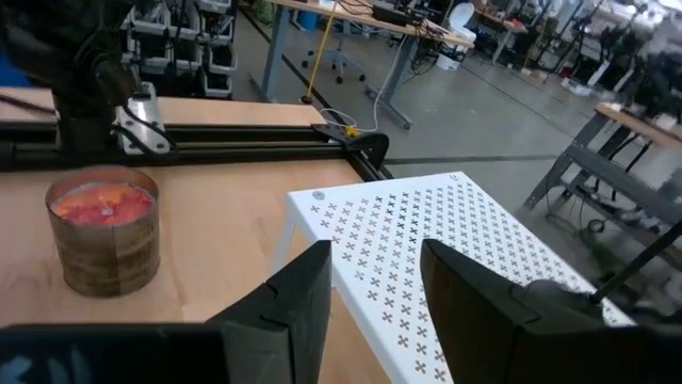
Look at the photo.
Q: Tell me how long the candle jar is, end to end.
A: 10.9 cm.
